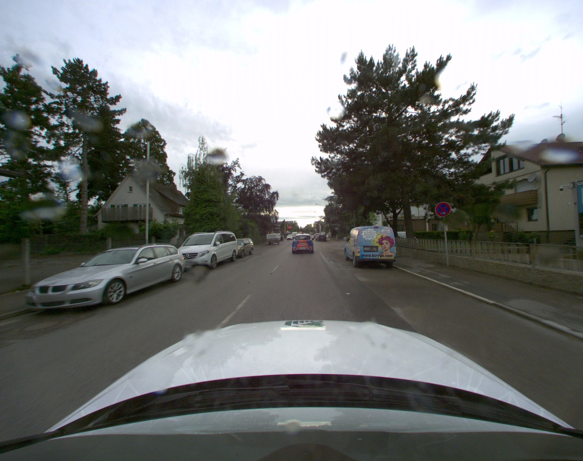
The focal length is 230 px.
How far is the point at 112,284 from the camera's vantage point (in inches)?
234

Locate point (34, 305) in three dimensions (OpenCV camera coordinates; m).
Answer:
(-5.79, 1.67, 5.55)

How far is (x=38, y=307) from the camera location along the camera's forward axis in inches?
210

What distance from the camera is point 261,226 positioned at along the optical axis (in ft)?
148

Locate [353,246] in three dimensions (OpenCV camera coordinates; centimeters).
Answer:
(293, 72, 1087)

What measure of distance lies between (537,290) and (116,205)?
37.9 meters

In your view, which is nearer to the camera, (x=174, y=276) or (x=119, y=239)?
(x=174, y=276)

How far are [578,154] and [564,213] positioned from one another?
5.99m

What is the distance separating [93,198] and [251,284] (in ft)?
160

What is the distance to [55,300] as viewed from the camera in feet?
17.7

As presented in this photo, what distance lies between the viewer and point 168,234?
28370mm

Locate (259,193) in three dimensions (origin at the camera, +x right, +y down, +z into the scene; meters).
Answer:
(-6.02, -6.99, 45.26)

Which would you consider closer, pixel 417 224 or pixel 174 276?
pixel 174 276

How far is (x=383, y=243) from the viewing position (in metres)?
9.91

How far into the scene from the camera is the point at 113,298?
598cm

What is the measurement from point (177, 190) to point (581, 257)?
4556cm

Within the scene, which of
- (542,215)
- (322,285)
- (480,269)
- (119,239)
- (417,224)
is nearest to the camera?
(322,285)

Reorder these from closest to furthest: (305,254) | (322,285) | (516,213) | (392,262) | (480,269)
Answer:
1. (322,285)
2. (480,269)
3. (392,262)
4. (305,254)
5. (516,213)

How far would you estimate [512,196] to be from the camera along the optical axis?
21.9 metres

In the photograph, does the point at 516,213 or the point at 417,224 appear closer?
the point at 516,213

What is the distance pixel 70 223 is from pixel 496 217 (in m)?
57.3

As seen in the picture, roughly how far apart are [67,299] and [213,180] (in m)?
19.0

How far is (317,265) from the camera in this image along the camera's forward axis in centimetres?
1079
